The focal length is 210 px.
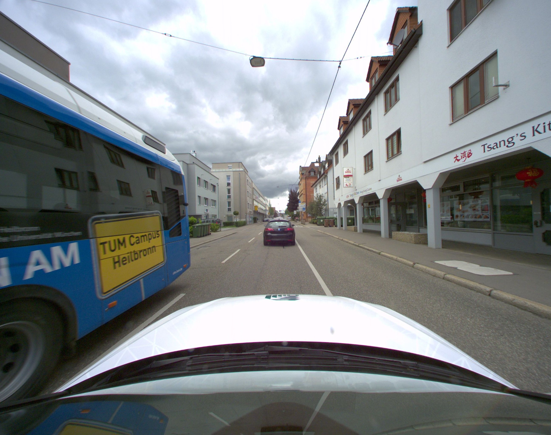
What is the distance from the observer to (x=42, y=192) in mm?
2039

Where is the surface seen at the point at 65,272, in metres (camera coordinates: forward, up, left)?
(2.10, -0.57, 2.19)

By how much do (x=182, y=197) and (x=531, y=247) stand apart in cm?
1137

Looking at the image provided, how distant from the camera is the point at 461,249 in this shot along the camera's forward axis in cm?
788

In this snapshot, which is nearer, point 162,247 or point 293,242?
point 162,247

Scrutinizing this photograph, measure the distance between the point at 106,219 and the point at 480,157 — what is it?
9.38 meters

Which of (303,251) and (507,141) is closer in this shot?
(507,141)

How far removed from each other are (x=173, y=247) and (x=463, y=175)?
11.8 m

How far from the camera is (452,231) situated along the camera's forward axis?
1052 cm

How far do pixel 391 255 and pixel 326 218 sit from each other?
25762mm

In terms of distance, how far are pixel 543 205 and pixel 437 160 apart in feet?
117

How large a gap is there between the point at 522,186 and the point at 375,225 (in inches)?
516

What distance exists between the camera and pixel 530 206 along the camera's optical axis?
7052 millimetres

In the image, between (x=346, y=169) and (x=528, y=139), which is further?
(x=346, y=169)

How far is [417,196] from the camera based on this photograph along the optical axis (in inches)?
514

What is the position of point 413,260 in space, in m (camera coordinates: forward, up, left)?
(6.48, -1.36, -4.22)

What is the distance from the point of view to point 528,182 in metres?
6.34

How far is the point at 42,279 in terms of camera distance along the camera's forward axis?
190 cm

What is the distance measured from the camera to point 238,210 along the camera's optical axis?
4491 cm

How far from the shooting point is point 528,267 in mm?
5166

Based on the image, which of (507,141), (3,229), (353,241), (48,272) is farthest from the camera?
(353,241)

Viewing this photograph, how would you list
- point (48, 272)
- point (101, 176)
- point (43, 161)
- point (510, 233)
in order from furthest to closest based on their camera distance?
point (510, 233), point (101, 176), point (43, 161), point (48, 272)

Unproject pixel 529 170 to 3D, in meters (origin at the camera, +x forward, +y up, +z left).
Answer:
(6.25, 1.36, -7.58)
